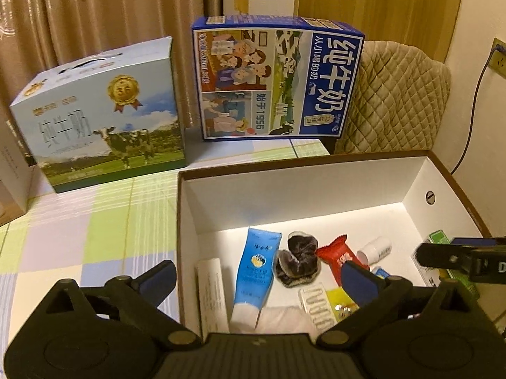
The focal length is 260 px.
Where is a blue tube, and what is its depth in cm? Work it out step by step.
Pixel: (255, 275)
Edges: (236, 277), (270, 284)
Size in the image = sqrt((270 - 236)^2 + (284 - 277)^2) = 35 px
True size: about 4.1 cm
Distance = focal length * true size / size in the image = 260 * 4.1 / 35 = 30.5 cm
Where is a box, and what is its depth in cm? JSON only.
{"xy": [272, 77], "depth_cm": 39.8}
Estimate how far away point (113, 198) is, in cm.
38.7
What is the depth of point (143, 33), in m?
0.951
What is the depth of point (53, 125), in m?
0.293
